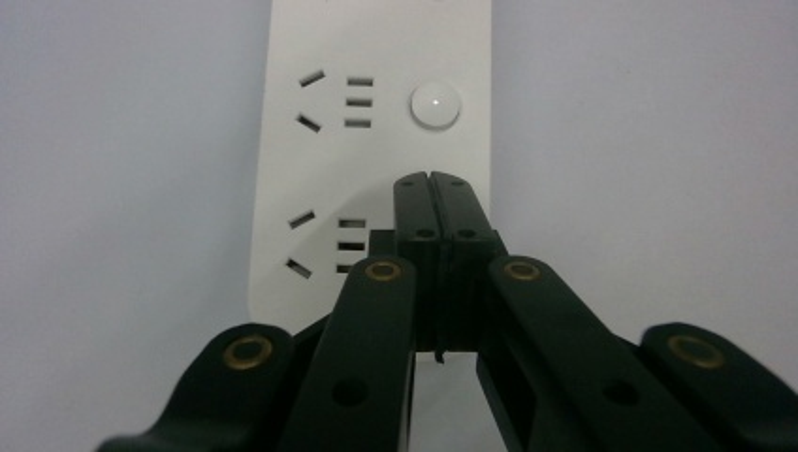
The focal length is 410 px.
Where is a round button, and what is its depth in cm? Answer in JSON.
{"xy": [435, 104], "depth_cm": 12.3}
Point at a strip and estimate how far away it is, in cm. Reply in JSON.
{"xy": [377, 142], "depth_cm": 12.3}
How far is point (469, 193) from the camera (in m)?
0.10
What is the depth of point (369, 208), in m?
0.12
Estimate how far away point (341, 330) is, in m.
0.06
